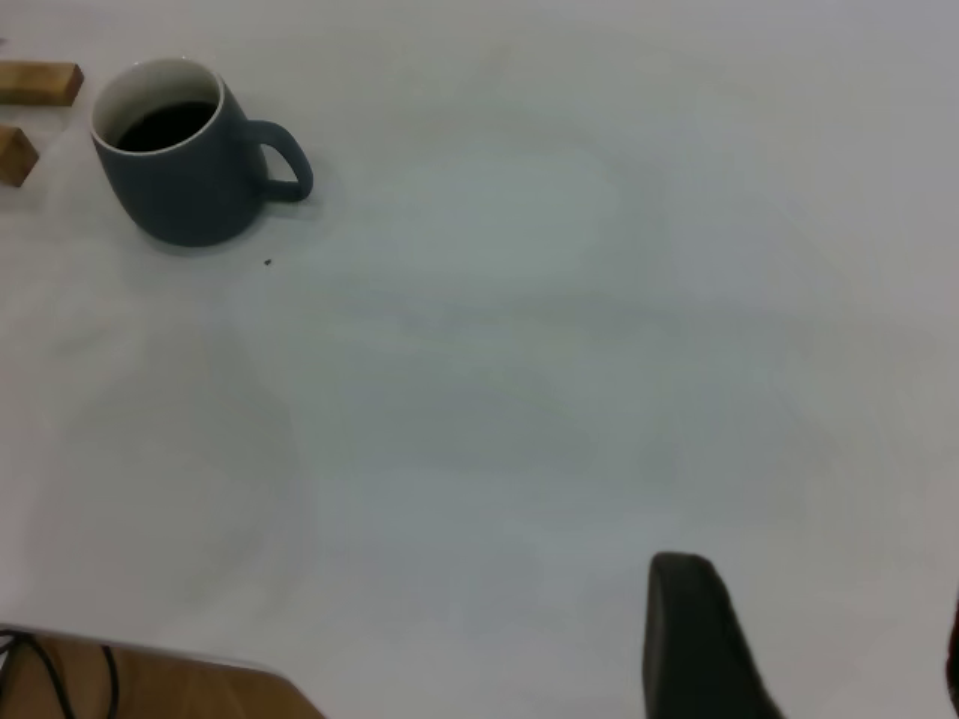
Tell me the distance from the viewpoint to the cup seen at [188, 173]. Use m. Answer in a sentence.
The estimated depth of the cup seen at [188, 173] from the camera is 0.546 meters.
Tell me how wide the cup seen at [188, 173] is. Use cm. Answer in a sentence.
Measured across, the cup seen at [188, 173] comes to 9.3 centimeters.
